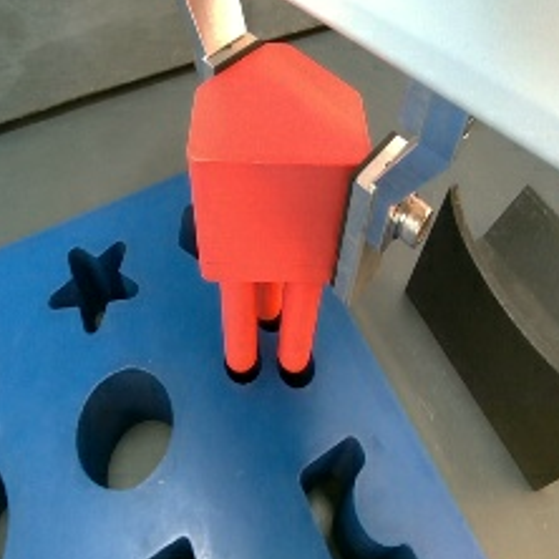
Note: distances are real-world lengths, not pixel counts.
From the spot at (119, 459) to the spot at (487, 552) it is 8.0 inches.
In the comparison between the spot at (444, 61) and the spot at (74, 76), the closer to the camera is the spot at (444, 61).
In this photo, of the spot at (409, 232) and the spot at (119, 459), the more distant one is the spot at (119, 459).
